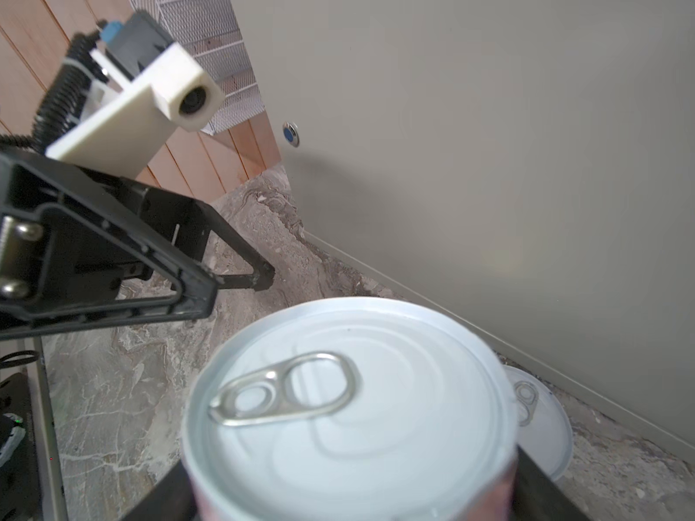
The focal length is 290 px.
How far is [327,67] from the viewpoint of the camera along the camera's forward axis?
245mm

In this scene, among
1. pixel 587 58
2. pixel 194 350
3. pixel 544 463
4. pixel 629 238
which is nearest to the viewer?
pixel 587 58

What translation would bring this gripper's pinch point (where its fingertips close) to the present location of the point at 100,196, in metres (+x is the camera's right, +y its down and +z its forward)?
(-0.098, -0.073, 0.022)

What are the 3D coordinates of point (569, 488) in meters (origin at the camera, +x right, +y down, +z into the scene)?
(0.167, 0.160, 0.220)

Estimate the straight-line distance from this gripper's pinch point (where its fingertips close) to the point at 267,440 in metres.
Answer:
0.043

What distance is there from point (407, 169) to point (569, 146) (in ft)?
0.378

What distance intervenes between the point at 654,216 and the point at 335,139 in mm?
241

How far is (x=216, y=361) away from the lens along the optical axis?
7.9cm

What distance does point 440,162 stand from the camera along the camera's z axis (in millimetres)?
220

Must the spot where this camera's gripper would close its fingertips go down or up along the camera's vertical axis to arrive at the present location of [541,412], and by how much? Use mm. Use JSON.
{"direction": "down", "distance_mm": 50}

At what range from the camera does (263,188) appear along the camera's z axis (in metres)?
0.636

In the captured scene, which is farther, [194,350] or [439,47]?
[194,350]

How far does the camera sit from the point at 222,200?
0.632 metres

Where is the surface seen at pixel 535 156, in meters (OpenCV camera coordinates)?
(0.112, -0.058, 0.171)

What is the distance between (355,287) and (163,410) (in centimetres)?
25.2

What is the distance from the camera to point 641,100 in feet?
0.422

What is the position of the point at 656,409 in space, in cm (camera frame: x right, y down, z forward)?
(22.5, 10.1, 21.1)

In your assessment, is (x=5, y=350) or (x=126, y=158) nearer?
(x=126, y=158)

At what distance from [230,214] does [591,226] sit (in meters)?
0.564

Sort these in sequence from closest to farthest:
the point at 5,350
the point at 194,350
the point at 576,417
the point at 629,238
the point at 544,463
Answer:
1. the point at 629,238
2. the point at 544,463
3. the point at 576,417
4. the point at 194,350
5. the point at 5,350

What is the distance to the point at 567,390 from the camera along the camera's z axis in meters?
0.260

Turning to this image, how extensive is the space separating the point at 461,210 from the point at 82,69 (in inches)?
9.80

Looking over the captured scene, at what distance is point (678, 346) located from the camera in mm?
176

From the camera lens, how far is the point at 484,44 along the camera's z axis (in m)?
0.158

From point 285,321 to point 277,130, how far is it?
31.7 centimetres

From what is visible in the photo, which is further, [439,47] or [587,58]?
[439,47]

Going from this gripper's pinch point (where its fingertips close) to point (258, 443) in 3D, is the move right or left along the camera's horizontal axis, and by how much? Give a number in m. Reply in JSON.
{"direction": "left", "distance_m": 0.017}
